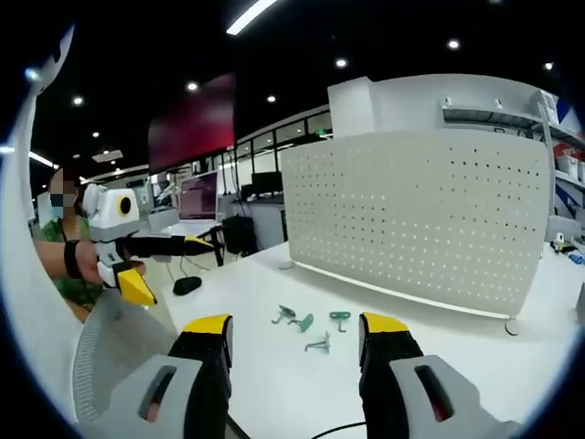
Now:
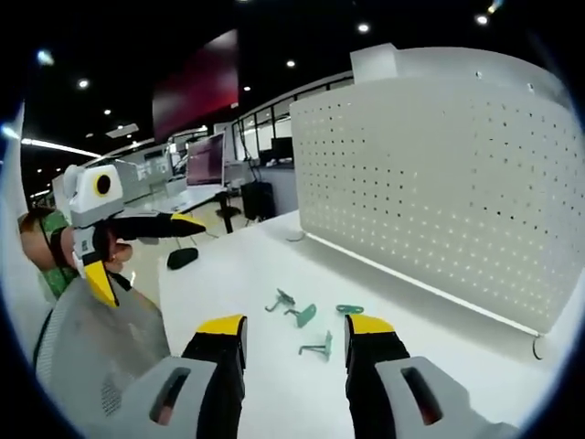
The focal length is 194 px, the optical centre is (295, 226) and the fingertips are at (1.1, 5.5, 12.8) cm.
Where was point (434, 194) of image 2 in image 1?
[410, 223]
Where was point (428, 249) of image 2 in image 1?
[407, 267]
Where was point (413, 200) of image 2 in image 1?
[391, 230]
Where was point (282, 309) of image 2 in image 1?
[286, 320]
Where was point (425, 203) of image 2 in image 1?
[403, 231]
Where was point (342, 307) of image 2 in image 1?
[334, 314]
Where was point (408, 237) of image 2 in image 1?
[389, 259]
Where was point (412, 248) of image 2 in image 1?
[395, 267]
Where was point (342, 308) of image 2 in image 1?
[334, 315]
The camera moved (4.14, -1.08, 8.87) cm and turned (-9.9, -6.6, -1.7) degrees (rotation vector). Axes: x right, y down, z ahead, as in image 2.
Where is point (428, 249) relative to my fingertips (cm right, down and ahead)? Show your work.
Same point in image 1: (407, 267)
Lens distortion: too large to triangulate
Estimated depth ≈ 27.9 cm
Right of the camera ≈ 23.1 cm
Down from the camera ≈ 4.0 cm
Offset = (right, down, depth) - fingertips = (23.1, 4.0, 27.9) - (1.1, 5.5, 12.8) = (22.0, -1.5, 15.1) cm
Would the fingertips close on that exact spot? no
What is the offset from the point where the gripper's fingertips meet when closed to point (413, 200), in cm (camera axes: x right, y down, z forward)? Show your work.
Same point in image 1: (391, 230)
Lens distortion: too large to triangulate
Estimated depth ≈ 28.0 cm
Right of the camera ≈ 19.8 cm
Down from the camera ≈ -4.3 cm
Offset = (right, down, depth) - fingertips = (19.8, -4.3, 28.0) - (1.1, 5.5, 12.8) = (18.7, -9.8, 15.2) cm
Would the fingertips close on that exact spot? no
